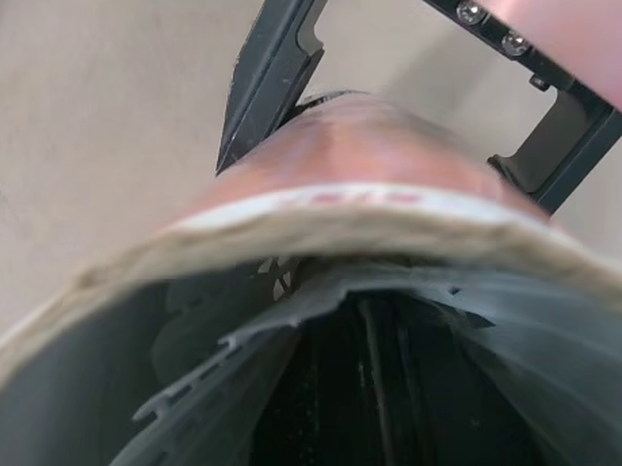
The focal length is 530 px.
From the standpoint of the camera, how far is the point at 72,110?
6.60 inches

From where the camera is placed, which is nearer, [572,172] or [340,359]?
[340,359]

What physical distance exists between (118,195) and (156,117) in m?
0.03

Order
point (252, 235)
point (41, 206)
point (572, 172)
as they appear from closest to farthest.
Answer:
point (252, 235) → point (572, 172) → point (41, 206)

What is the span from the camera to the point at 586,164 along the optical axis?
114 mm

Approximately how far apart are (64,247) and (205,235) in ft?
0.45

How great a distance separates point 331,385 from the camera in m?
0.06

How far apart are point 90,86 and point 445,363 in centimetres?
14.9

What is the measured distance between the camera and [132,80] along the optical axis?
17.3 cm

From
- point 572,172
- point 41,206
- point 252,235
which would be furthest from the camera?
point 41,206

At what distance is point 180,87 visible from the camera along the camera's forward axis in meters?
0.18

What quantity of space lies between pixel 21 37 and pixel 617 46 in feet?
0.53

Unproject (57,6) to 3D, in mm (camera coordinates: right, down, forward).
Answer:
(-78, -70, 167)

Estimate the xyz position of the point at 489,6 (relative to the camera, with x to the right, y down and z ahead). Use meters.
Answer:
(0.026, -0.032, 0.076)

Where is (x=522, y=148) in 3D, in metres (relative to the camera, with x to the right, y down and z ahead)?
(0.052, -0.021, 0.129)

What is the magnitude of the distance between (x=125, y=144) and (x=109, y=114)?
0.41 inches

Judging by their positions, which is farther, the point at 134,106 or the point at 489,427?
the point at 134,106

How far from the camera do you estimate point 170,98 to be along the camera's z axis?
0.18 meters

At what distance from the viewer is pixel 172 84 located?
0.18 metres

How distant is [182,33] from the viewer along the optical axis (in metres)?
0.18

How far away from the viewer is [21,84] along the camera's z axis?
16.4 cm

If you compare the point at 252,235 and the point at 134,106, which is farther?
the point at 134,106

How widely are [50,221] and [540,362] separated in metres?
0.15
